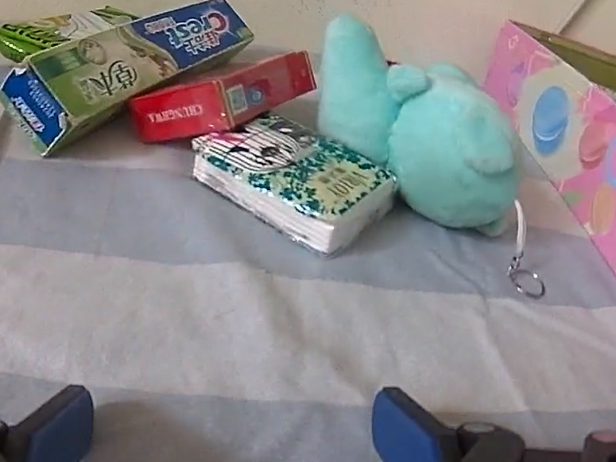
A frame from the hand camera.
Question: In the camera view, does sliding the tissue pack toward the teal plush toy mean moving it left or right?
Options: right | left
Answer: right

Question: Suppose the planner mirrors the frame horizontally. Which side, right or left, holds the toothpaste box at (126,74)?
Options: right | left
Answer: right

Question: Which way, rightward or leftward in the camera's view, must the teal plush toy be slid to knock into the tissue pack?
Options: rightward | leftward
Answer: leftward

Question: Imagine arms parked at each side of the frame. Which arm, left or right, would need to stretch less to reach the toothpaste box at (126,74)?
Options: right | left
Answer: left

